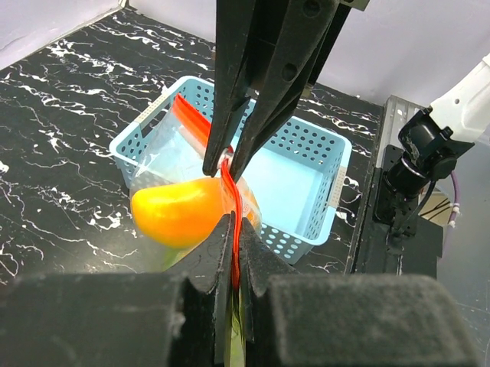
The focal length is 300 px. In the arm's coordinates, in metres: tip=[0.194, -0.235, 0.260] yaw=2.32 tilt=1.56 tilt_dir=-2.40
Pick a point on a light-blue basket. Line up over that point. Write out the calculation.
Light-blue basket: at (295, 176)
Going straight down, the gripper lands at: (199, 339)
Error right in the image: about 0.139 m
Error up in the image: about 0.255 m
Image right, in the arm's axes = (cos(yaw), sin(yaw)) = (cos(2.32), sin(2.32)) = (-0.681, 0.732)
Image up, in the arm's axes = (-sin(yaw), cos(yaw)) = (-0.732, -0.681)
Move = error right * image right + error up * image up = 0.139 * (-0.681, 0.732) + 0.255 * (-0.732, -0.681) = (-0.281, -0.072) m
New position = tip + move = (0.194, -0.235) + (-0.281, -0.072) = (-0.087, -0.307) m
Distance to move = sqrt((-0.281)^2 + (-0.072)^2) = 0.290 m
Lined up before the move (within 0.02 m)? 0.290 >= 0.02, so no
